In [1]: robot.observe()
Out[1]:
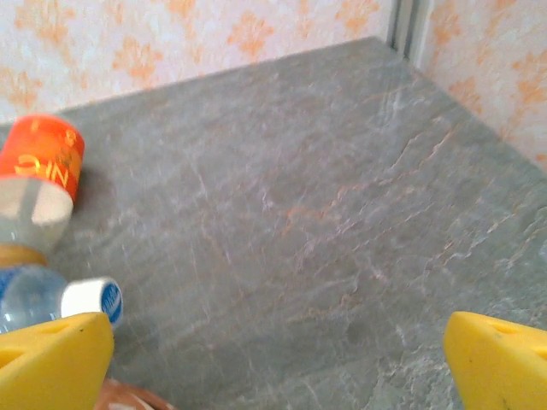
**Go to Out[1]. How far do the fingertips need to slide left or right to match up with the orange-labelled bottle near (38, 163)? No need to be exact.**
Left 0.19 m

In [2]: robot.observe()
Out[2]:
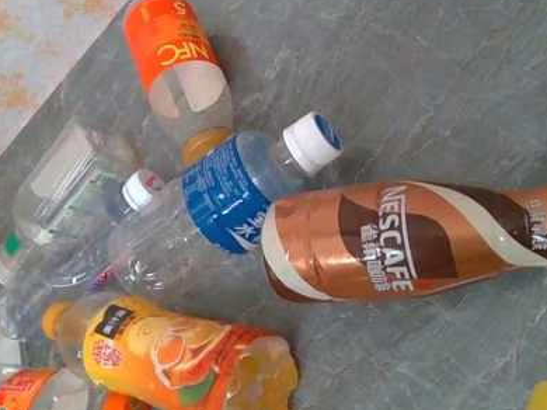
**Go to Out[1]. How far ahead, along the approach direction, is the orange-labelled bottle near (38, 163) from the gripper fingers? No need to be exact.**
0.18 m

